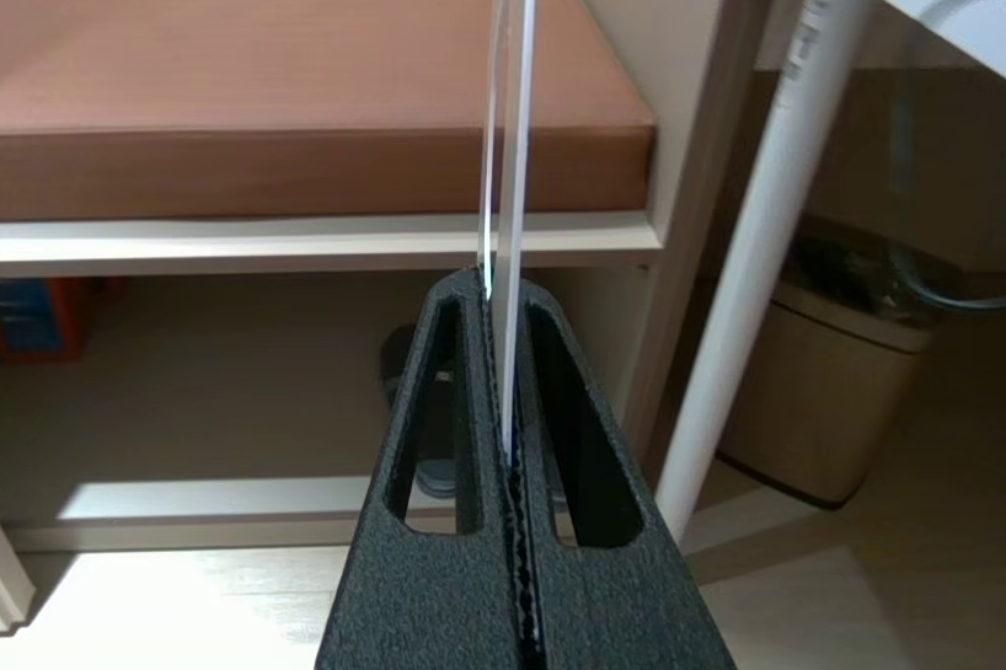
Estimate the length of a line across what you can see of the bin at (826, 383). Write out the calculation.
True size ~ 33.9 cm
Edge pixels: (786, 491), (881, 238)
Size in the image = sqrt((881 - 786)**2 + (491 - 238)**2) = 270 px
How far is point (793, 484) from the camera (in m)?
1.00
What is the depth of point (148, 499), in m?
0.95
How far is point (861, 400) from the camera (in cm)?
88.0
